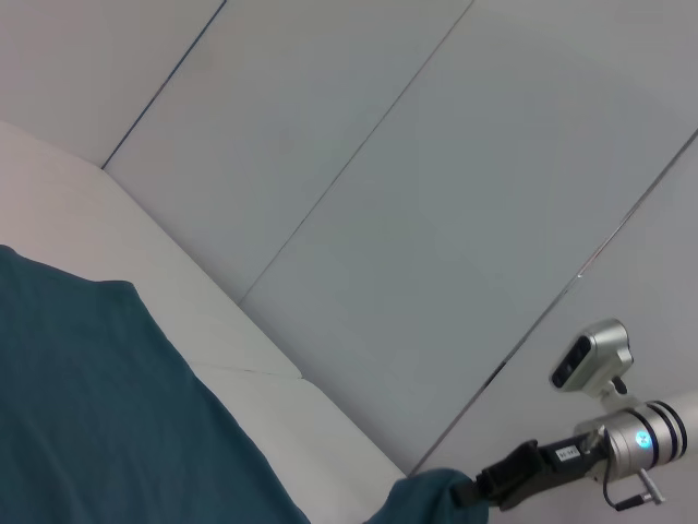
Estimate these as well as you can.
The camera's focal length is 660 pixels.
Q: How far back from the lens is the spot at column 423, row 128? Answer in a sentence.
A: The camera sees the spot at column 423, row 128 at a depth of 38.5 in.
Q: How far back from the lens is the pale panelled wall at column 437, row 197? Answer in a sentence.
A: The camera sees the pale panelled wall at column 437, row 197 at a depth of 37.5 in.
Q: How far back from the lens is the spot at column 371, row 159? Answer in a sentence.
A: The camera sees the spot at column 371, row 159 at a depth of 39.5 in.
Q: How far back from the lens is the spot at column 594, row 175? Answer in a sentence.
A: The camera sees the spot at column 594, row 175 at a depth of 34.4 in.
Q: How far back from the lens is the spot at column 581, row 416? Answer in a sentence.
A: The camera sees the spot at column 581, row 416 at a depth of 32.9 in.
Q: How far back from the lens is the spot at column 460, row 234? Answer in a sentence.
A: The camera sees the spot at column 460, row 234 at a depth of 36.7 in.
